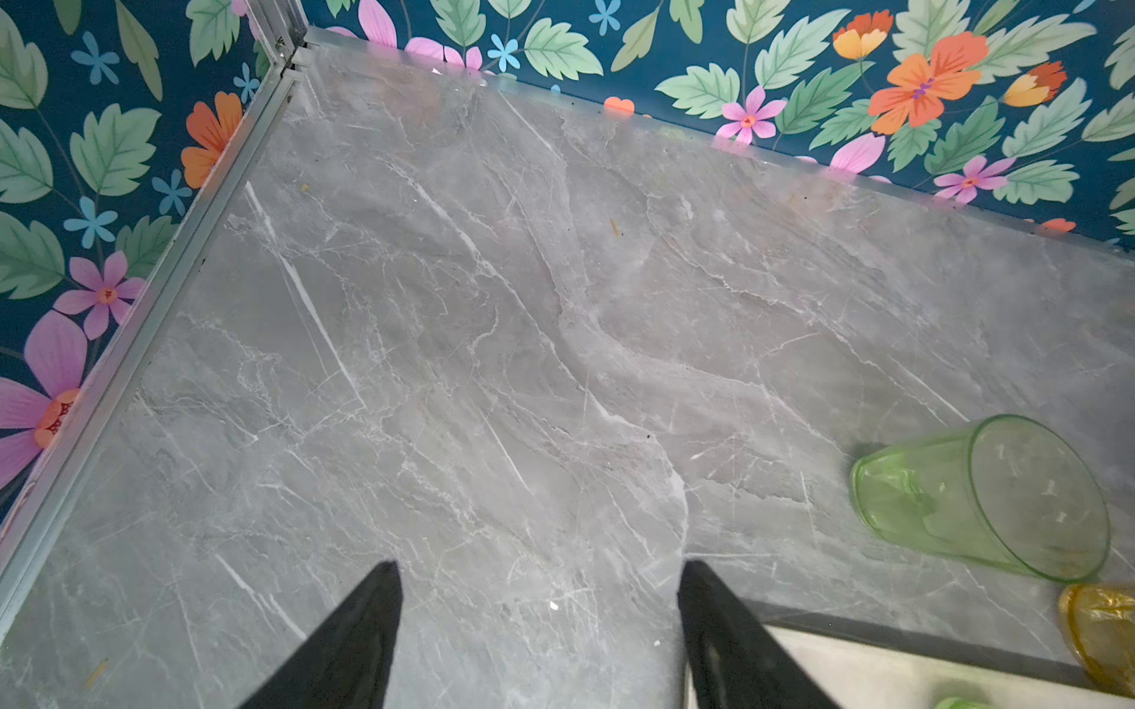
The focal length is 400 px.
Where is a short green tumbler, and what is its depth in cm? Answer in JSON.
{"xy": [987, 493], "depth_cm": 21.6}
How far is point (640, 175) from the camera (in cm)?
37.8
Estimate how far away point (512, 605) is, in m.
0.253
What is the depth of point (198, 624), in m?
0.231
